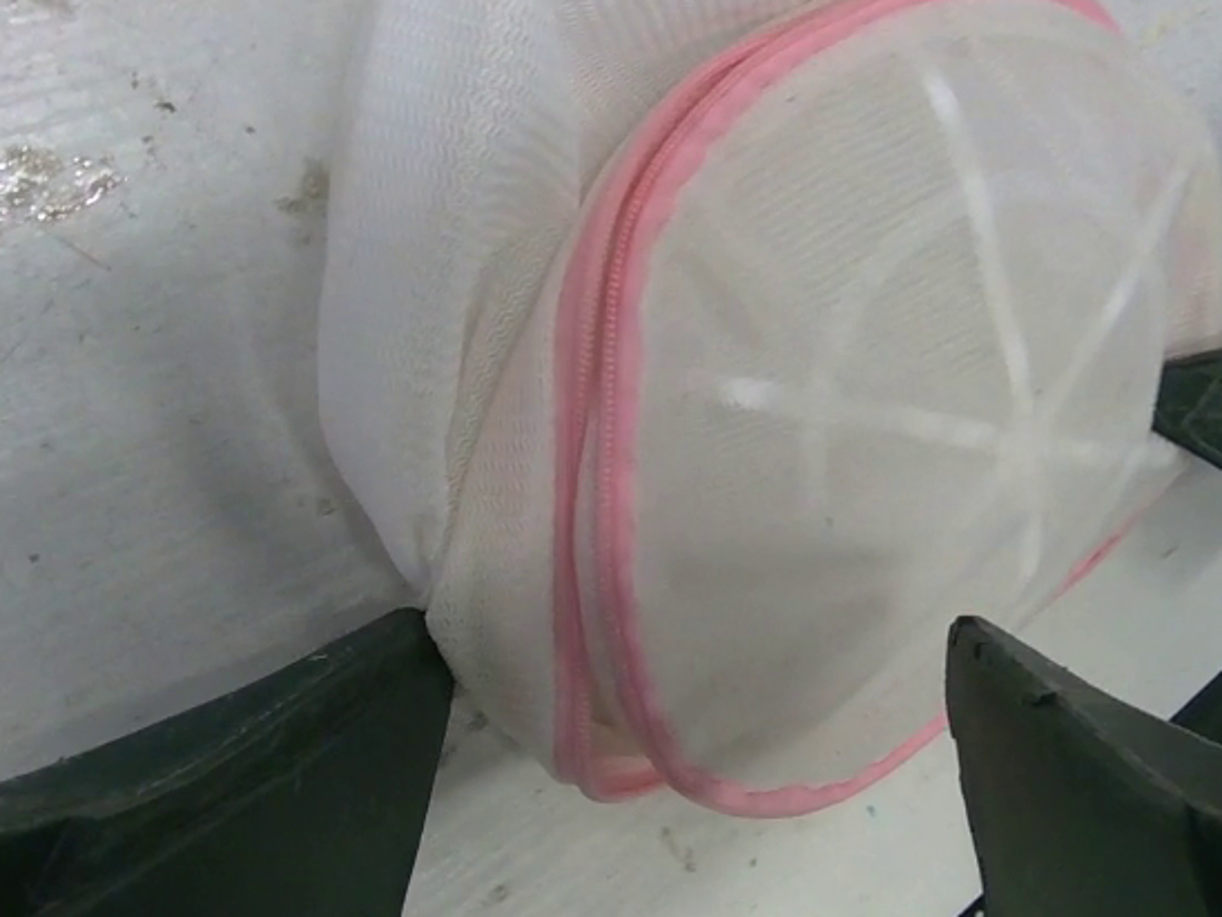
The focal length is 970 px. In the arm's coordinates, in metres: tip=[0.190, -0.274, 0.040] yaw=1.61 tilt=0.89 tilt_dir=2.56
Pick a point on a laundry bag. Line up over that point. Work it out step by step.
Laundry bag: pixel (779, 233)
Going straight down, the gripper lands at: (689, 631)
Gap right in the image ≈ 0.014 m
Gap up in the image ≈ 0.060 m
Image right, in the arm's axes = (cos(yaw), sin(yaw)) = (cos(1.61), sin(1.61)) = (-0.039, 0.999)
Image up, in the arm's axes = (-sin(yaw), cos(yaw)) = (-0.999, -0.039)
Move = gap right × image right + gap up × image up = 0.014 × (-0.039, 0.999) + 0.060 × (-0.999, -0.039) = (-0.060, 0.012) m
New position = tip + move = (0.190, -0.274) + (-0.060, 0.012) = (0.130, -0.262) m
Distance to move = √((-0.060)² + 0.012²) = 0.061 m
Lined up before the move (within 0.02 m)? 0.061 ≥ 0.02, so no
